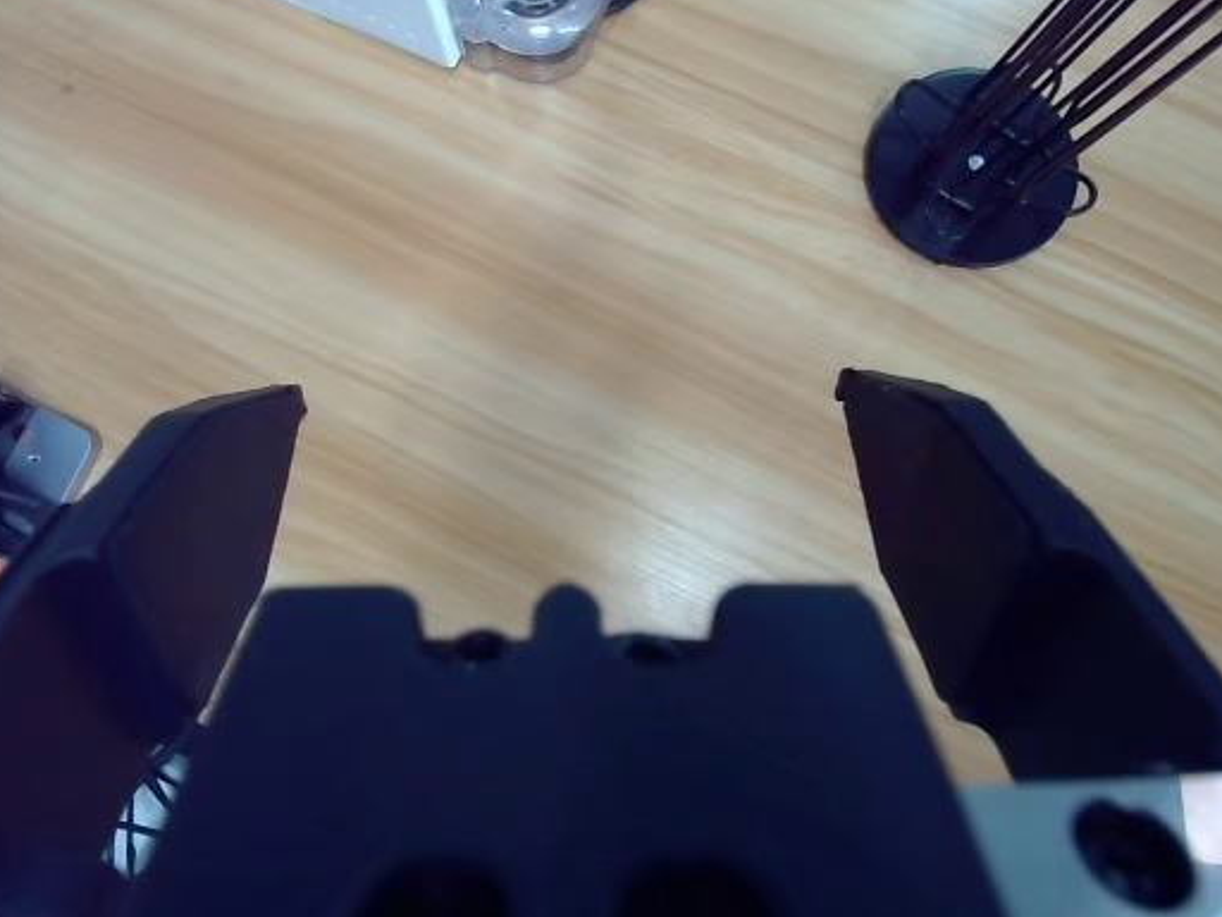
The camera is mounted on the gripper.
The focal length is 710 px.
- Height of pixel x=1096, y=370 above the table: 0.0 in
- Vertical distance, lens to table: 14.8 in
